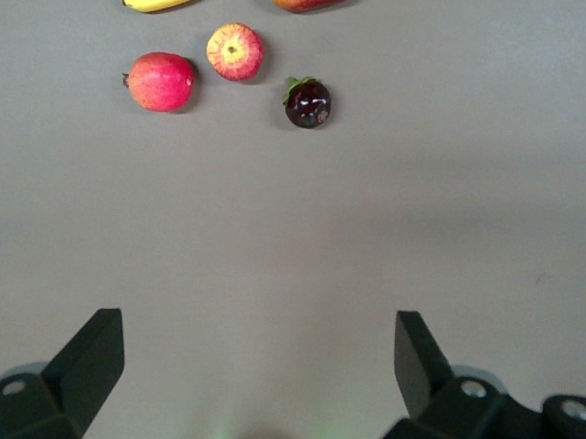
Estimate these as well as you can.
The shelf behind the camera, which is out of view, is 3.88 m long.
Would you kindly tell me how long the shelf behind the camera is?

3.88 m

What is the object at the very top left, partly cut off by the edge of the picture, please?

A banana

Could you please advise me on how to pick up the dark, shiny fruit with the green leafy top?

Please grip it gently around its sides, taking care not to squash it or pull on the leafy top.

How far forward is the apple @ column 234, row 53, measured from the fingertips along where the gripper points? No need to be exact. Tell me briefly.

About 405 mm, forward only.

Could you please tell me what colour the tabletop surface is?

Grey

Vertical misalignment, gripper frame, to the apple @ column 234, row 53: how much and which way? No need to be exact. Tell me briefly.

Looks like 156 mm up.

